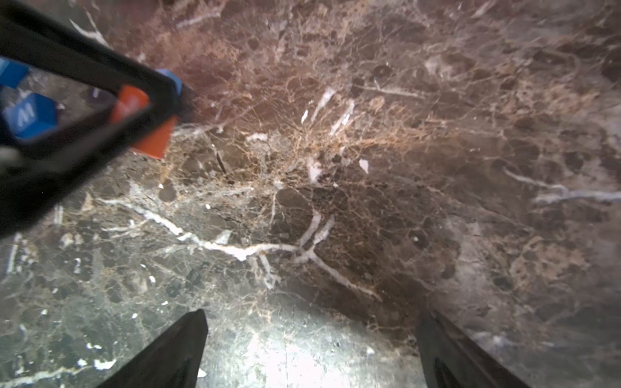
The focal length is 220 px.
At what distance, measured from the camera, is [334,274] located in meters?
0.128

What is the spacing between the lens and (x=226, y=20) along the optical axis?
16.9 centimetres

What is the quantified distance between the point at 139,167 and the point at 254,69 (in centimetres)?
11.8

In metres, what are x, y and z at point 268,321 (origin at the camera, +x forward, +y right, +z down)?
(0.135, -0.024, 0.070)

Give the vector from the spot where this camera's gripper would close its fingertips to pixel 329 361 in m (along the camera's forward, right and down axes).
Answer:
(0.028, 0.012, 0.035)

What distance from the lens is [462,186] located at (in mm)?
116

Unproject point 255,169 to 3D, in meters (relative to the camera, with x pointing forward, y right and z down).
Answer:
(0.149, -0.036, -0.019)

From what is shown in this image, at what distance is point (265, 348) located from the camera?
13.3 centimetres

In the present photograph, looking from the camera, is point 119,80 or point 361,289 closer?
point 119,80

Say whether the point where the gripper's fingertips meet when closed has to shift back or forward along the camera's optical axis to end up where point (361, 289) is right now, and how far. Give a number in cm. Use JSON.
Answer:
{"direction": "forward", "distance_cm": 2.8}

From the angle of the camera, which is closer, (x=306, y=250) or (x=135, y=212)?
(x=306, y=250)

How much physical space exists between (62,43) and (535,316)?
0.213 metres

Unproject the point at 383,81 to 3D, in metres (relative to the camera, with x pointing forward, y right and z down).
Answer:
(0.133, 0.046, -0.067)

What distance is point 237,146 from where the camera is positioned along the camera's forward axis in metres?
0.154

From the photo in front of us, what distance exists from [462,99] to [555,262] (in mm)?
87

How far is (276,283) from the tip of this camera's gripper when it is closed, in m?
0.046

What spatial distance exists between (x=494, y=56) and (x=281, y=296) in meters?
0.175

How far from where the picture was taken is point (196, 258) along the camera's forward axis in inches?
6.03

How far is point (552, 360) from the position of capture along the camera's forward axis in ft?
0.323

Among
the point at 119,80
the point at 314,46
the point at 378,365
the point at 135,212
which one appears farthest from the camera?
the point at 135,212

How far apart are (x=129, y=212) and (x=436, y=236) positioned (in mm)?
219

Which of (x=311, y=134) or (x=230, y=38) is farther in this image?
(x=230, y=38)

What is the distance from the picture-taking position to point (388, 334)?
0.384ft

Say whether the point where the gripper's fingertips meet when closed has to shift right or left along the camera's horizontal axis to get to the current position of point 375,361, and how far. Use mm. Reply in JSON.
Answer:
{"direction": "right", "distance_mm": 36}

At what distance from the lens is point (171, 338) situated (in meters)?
0.075

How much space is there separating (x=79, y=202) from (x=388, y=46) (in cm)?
27.2

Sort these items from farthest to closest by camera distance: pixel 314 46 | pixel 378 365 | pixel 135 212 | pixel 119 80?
pixel 135 212 > pixel 314 46 > pixel 378 365 > pixel 119 80
